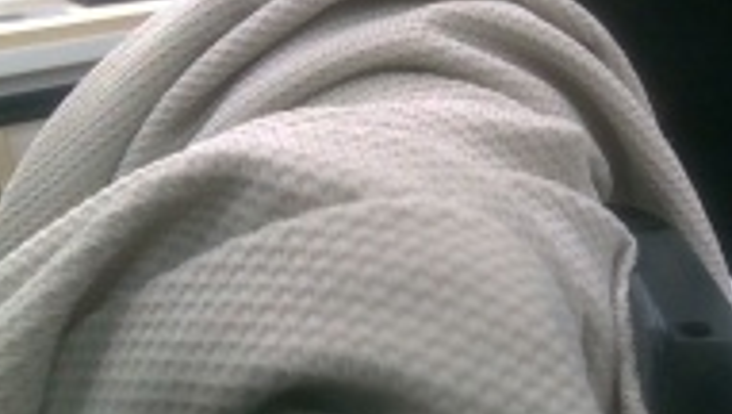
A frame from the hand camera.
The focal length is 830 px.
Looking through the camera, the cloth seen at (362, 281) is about 67 millimeters away.
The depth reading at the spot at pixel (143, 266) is 75 millimeters.
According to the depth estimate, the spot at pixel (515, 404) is 64 millimeters from the camera.
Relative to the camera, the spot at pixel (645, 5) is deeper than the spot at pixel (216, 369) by 1496 millimeters.
